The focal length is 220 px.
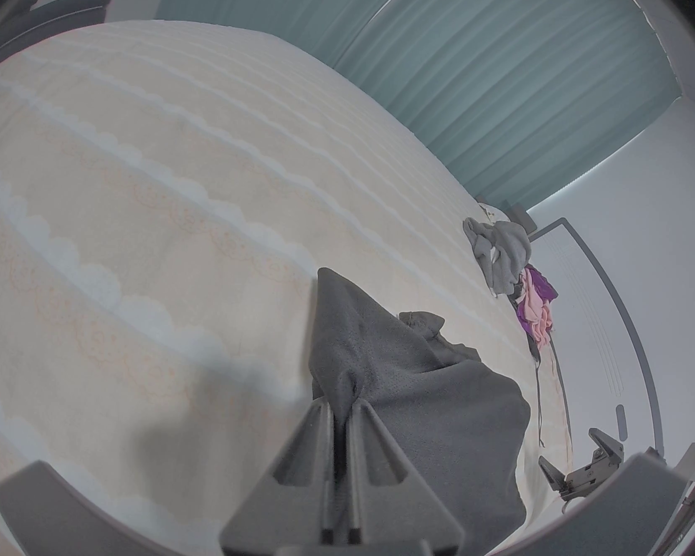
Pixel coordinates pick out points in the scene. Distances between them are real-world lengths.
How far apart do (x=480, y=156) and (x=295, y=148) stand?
5.297 feet

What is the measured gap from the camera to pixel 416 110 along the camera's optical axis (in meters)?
1.153

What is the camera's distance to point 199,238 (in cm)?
10.3

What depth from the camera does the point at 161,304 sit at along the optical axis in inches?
3.05

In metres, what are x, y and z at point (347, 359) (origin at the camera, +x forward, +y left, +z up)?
(0.107, 0.000, -0.042)

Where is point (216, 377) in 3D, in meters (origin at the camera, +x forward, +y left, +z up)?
(0.079, 0.057, -0.043)

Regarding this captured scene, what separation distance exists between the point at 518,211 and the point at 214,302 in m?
1.970

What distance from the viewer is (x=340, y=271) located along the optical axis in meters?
0.157

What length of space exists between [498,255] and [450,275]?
25.2 centimetres

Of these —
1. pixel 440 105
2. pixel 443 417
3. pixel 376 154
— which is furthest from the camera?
pixel 440 105

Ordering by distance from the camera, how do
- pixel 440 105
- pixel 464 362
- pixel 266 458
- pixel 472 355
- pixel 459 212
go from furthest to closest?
pixel 440 105 → pixel 459 212 → pixel 472 355 → pixel 464 362 → pixel 266 458

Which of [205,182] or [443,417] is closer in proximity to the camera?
[205,182]

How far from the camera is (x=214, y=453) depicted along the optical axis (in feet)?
0.205

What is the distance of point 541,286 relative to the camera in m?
0.523

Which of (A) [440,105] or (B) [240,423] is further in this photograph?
(A) [440,105]

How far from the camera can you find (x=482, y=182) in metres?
1.408

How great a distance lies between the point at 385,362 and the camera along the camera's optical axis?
0.135 m

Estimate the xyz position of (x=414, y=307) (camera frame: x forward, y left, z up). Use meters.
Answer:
(0.194, -0.061, -0.027)

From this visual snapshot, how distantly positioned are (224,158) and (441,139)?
5.164ft

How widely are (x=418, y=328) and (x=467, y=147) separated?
5.303 feet

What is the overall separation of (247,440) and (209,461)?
0.019 metres

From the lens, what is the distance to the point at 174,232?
0.313 ft

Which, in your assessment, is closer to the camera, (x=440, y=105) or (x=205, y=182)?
(x=205, y=182)
